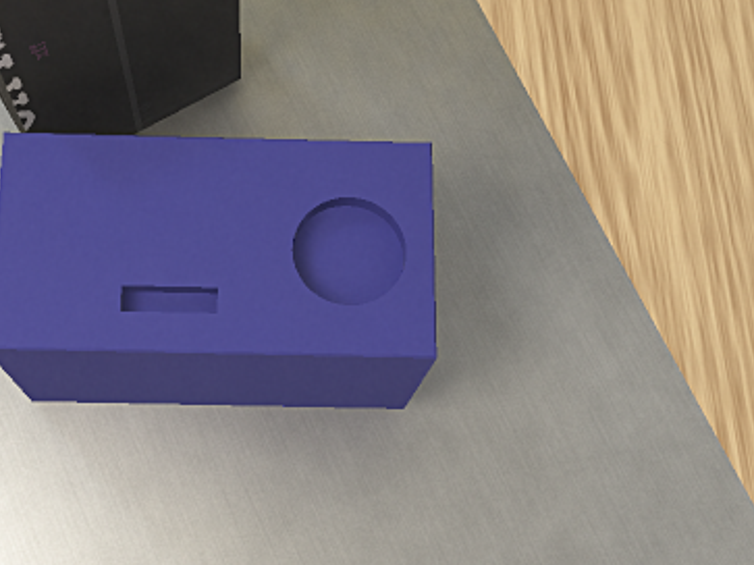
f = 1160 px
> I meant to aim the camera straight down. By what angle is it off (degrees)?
18
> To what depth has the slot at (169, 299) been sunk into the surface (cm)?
0.4
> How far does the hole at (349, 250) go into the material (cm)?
0.5
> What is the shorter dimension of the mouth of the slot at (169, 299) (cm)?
0.6
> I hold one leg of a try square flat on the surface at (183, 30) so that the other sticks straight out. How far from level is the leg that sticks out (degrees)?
0
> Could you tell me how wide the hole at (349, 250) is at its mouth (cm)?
2.5
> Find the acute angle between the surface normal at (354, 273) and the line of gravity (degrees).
0
